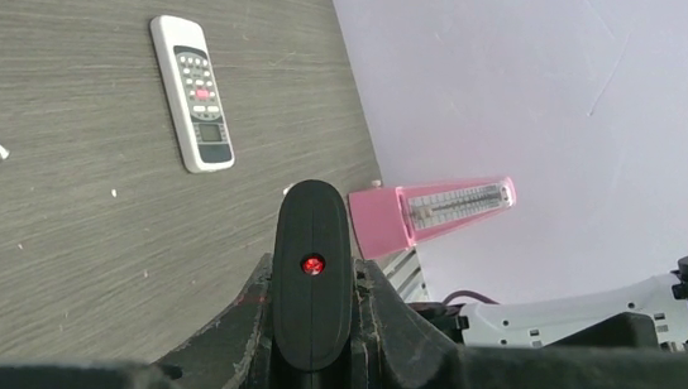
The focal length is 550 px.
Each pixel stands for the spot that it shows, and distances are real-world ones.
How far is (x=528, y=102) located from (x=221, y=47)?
0.46m

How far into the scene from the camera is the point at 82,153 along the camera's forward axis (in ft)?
1.19

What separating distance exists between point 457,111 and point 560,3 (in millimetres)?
200

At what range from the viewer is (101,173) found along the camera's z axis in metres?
0.37

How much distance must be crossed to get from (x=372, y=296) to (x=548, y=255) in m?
0.77

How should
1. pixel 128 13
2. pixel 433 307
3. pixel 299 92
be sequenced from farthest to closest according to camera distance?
pixel 299 92 → pixel 433 307 → pixel 128 13

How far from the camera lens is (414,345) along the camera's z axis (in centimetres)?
8.4

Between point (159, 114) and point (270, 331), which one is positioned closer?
point (270, 331)

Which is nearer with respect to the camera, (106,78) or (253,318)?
(253,318)

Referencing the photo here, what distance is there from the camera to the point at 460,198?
0.69 meters

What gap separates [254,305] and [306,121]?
57.2cm

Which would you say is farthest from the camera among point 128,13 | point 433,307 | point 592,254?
point 592,254

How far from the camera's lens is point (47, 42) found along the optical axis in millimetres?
357

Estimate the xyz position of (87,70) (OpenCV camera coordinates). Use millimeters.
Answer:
(-181, -88, 382)

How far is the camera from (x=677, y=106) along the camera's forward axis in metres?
0.72

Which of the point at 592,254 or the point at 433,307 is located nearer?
the point at 433,307

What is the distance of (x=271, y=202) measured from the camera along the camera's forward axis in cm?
55.7

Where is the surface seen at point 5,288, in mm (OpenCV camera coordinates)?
(-188, 52, 297)

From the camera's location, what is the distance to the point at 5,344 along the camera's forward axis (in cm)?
29.1

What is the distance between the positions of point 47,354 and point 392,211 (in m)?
0.46

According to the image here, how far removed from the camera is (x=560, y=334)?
0.50m

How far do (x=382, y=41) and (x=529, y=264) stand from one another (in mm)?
408

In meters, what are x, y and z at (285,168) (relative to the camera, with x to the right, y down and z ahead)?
(-0.064, -0.028, 0.595)
